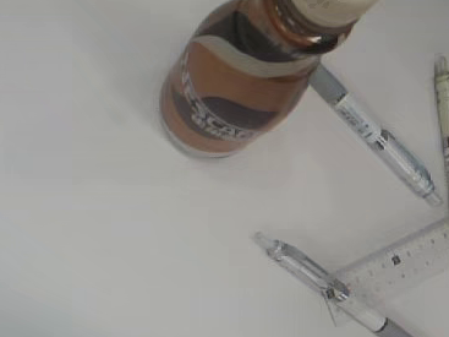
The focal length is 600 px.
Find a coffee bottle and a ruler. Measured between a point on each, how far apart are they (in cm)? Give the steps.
Coffee bottle: at (237, 79), depth ~ 24.9 cm
Ruler: at (426, 253), depth ~ 37.7 cm
Difference across the image ~ 14.0 cm
Depth difference = 37.7 - 24.9 = 12.8 cm
Distance = sqrt(difference across the image**2 + depth difference**2) = sqrt(14.0**2 + 12.8**2) = 19.0 cm
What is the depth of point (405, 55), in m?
0.399
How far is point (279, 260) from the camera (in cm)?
35.1
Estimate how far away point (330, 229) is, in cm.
36.9
